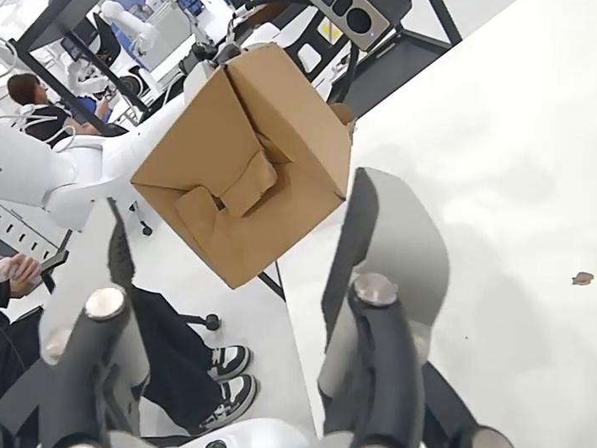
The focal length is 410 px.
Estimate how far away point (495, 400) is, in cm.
27.5
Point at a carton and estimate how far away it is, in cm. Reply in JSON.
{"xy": [249, 169], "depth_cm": 20.6}
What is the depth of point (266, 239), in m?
0.219
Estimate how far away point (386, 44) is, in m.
1.264
